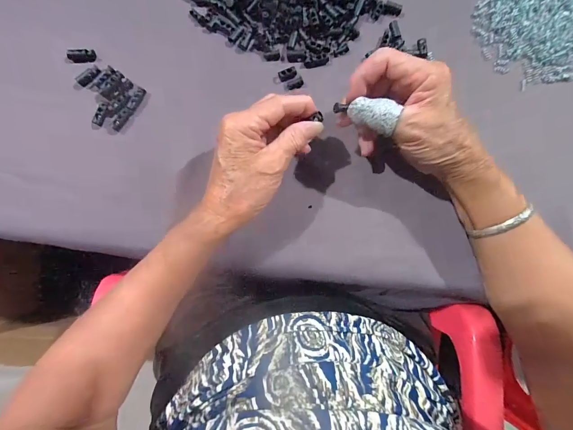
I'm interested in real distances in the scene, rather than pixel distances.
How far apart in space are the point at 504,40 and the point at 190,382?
489mm

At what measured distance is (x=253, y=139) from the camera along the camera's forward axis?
0.227m

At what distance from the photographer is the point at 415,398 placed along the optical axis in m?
0.271

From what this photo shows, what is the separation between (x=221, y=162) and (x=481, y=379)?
1.143 ft

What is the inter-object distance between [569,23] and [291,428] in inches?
19.15

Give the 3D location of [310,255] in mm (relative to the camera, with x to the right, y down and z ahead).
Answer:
(25, 43, 309)

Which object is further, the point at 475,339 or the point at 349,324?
the point at 475,339

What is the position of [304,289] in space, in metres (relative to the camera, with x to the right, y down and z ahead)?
(0.022, 0.092, 0.361)

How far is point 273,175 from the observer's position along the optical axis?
0.769 ft

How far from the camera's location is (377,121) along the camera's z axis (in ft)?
0.755

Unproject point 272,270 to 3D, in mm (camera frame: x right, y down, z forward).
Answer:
(-15, 59, 311)

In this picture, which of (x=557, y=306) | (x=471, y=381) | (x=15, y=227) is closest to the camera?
(x=557, y=306)

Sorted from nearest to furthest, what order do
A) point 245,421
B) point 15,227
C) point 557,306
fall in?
1. point 245,421
2. point 557,306
3. point 15,227

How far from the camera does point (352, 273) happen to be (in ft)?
1.000

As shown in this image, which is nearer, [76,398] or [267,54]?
[76,398]

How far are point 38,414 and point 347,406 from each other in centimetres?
23.0

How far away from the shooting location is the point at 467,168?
0.792 feet

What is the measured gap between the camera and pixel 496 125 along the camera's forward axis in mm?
466

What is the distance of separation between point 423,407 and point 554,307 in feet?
0.477

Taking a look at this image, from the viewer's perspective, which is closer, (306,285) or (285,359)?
(285,359)

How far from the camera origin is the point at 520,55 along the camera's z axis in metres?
0.323

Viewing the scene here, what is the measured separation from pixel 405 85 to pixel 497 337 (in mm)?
294

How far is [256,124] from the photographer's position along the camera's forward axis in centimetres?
22.6
